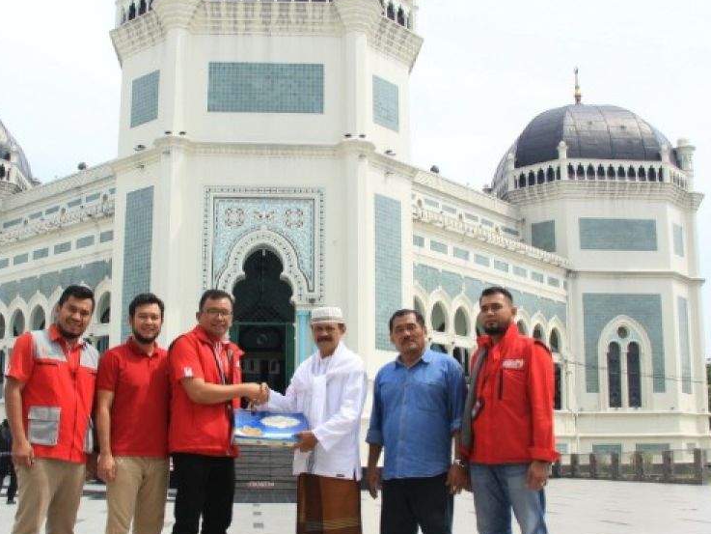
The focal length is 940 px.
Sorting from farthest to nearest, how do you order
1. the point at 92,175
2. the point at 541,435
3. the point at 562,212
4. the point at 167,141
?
the point at 562,212 > the point at 92,175 > the point at 167,141 > the point at 541,435

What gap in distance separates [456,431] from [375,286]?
57.1 ft

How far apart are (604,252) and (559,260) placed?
7.89 feet

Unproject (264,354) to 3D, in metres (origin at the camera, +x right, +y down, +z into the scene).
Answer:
(-2.51, 2.43, 25.95)

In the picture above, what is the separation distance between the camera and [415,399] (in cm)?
588

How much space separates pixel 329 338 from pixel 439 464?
102 centimetres

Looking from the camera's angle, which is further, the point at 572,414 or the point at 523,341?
the point at 572,414

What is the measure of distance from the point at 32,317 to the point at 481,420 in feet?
87.0

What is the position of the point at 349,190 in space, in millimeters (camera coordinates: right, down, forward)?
(-149, -1884, 23416)

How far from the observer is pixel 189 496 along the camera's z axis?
5.55 meters

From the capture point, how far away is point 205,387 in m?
5.49

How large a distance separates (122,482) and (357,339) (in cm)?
1697

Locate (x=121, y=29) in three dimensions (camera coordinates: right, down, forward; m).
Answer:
(-6.33, -6.42, 25.18)

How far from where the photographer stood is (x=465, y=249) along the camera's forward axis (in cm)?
3101

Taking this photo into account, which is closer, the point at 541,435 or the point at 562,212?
the point at 541,435

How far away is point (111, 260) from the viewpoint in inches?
1048

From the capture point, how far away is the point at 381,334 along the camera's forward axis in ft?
75.8

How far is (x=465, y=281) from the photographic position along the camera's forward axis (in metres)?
30.7

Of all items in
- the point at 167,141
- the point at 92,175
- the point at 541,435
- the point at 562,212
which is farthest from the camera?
the point at 562,212

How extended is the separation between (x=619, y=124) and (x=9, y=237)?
957 inches

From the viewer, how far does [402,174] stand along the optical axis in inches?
984

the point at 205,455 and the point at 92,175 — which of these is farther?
the point at 92,175

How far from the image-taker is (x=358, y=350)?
888 inches
